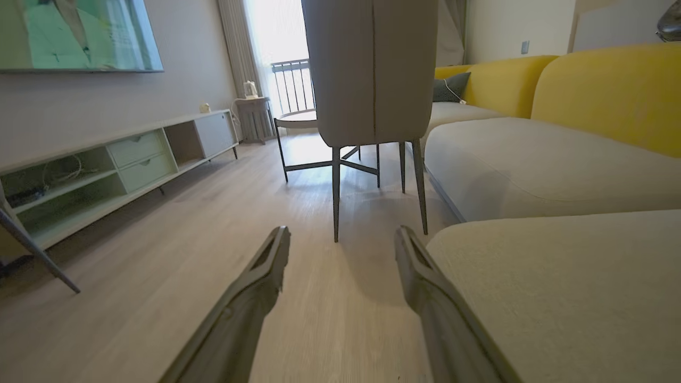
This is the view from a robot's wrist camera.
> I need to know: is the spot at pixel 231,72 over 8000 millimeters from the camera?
No
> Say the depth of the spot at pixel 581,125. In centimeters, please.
Its depth is about 113.3 centimeters.
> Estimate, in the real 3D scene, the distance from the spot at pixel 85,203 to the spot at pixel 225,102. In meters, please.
Roughly 2.184 meters.
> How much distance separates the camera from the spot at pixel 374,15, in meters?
0.730 meters.
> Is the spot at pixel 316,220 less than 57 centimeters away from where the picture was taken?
No
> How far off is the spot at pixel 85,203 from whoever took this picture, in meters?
Approximately 1.471 meters.
